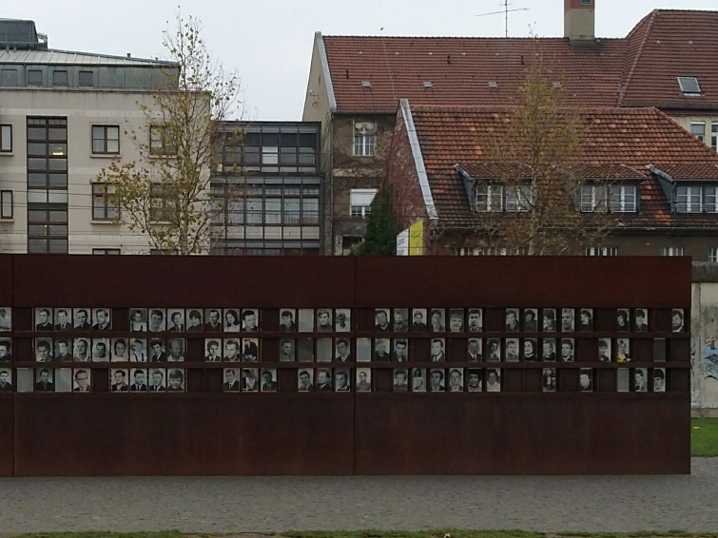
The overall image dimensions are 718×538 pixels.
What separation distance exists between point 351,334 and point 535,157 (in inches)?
947

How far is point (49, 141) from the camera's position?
234 feet

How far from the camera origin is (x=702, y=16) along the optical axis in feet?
246

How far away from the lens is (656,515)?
43.4 ft

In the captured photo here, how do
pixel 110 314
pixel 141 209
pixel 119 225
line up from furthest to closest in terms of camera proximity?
1. pixel 119 225
2. pixel 141 209
3. pixel 110 314

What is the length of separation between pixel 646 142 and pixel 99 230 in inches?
1201

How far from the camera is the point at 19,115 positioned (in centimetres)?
7126

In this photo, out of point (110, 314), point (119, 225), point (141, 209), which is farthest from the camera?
point (119, 225)

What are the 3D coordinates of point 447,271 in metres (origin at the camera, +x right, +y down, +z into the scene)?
(1.03, 0.03, 16.73)

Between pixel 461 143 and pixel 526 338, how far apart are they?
33085mm

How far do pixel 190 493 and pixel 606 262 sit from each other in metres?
5.49

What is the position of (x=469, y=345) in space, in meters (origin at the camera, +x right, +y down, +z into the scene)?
(1.29, 0.89, 16.77)

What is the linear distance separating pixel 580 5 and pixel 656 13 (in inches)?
164

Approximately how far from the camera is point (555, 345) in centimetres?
1687

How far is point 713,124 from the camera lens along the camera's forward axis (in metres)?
71.0

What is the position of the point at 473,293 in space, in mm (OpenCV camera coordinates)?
(1324, 281, 16697)

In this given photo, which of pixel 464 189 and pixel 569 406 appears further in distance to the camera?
pixel 464 189

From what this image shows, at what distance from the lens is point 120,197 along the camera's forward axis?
40067mm

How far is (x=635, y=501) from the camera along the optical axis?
14292 mm

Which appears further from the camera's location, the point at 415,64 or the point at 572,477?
the point at 415,64

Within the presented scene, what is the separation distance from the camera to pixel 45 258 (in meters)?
16.3

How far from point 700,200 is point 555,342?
1321 inches

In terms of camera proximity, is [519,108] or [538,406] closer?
[538,406]
